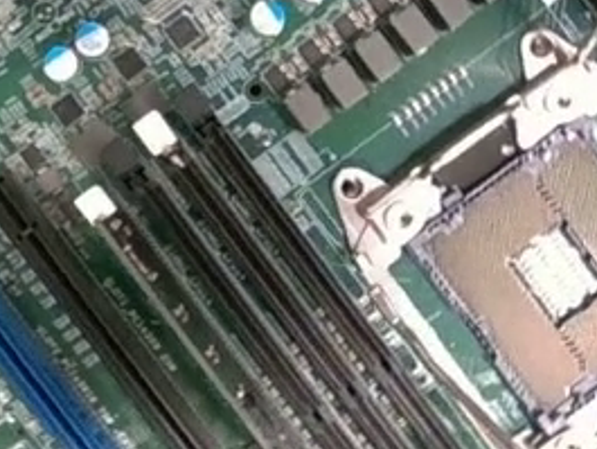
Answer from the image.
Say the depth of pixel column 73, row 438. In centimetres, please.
Approximately 20.7 centimetres.
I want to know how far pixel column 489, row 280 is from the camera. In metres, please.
Around 0.224 metres.
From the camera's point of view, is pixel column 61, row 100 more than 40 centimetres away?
Nope
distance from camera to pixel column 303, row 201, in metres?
Depth: 0.218 metres.
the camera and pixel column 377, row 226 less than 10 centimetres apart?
Nope
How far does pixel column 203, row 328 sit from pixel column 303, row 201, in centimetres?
roughly 3.9 centimetres
